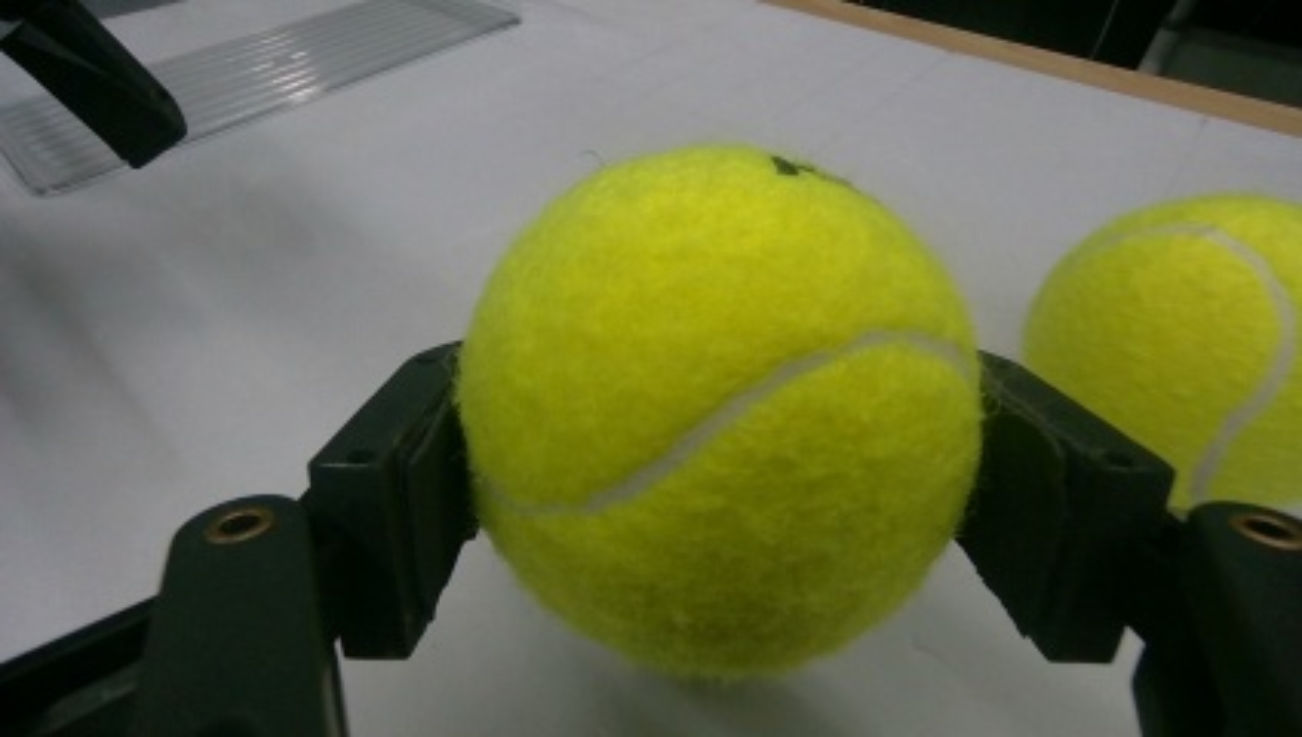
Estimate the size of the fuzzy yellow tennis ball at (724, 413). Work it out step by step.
Physical size ≈ 5.1 cm
Endpoints: (499, 264), (934, 553)
Size in pixels = √((934 - 499)² + (553 - 264)²) = 522 px
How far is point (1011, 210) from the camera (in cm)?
24.2
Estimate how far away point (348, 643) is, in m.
0.071
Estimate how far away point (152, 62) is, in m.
0.323
